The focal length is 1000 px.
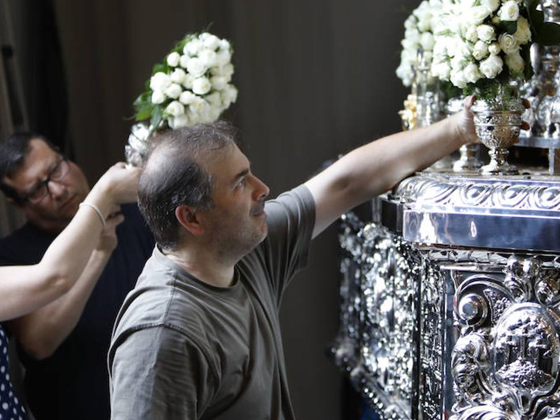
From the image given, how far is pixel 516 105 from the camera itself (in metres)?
2.39

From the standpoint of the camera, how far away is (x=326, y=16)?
152 inches

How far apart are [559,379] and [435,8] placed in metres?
1.40

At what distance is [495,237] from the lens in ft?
6.96

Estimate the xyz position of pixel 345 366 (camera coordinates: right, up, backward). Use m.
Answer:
(0.23, -0.55, -3.48)

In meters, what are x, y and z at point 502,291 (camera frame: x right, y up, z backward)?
(0.48, -0.18, -2.16)

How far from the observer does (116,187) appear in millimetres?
2676

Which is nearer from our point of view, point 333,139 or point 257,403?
point 257,403

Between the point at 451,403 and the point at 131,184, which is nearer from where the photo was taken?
the point at 451,403

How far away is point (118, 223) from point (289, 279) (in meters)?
0.61

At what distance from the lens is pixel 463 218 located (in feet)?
7.11

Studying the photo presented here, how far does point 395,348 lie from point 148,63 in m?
1.65

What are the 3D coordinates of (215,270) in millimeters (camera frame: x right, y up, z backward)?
(-139, -132, -2176)

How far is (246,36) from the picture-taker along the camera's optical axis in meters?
3.84

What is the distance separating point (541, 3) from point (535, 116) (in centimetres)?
31

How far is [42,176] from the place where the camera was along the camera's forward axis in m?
3.09

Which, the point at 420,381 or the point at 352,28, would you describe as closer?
the point at 420,381

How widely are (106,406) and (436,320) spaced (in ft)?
3.78

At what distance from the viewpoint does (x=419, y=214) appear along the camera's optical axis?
89.3 inches

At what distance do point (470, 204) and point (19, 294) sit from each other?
1132 millimetres

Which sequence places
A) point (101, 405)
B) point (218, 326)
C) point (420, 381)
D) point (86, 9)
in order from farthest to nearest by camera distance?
1. point (86, 9)
2. point (101, 405)
3. point (420, 381)
4. point (218, 326)

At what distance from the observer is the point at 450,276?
2241 mm

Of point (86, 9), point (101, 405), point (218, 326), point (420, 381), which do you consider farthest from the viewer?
point (86, 9)
